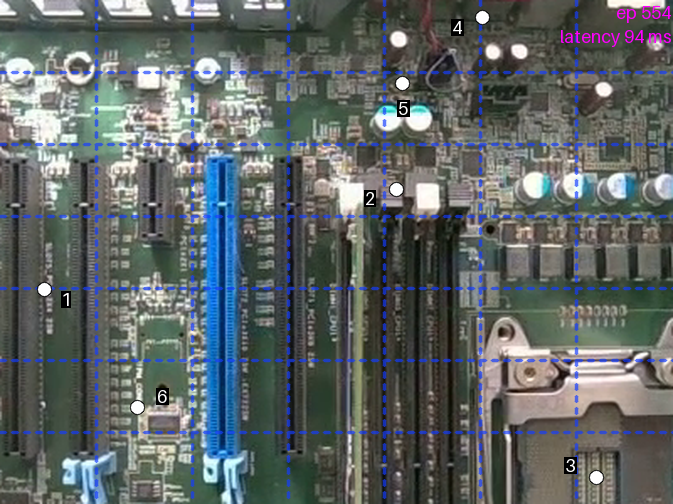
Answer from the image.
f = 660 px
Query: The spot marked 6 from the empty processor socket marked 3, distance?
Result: 14.5 centimeters
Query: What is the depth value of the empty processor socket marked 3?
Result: 20.3 centimeters
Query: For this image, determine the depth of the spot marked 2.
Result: 19.2 centimeters
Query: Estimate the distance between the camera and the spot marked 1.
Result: 20.3 centimeters
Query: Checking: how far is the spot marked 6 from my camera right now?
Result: 20.1 centimeters
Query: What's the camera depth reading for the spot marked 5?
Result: 21.7 centimeters
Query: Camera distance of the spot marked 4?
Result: 21.7 centimeters
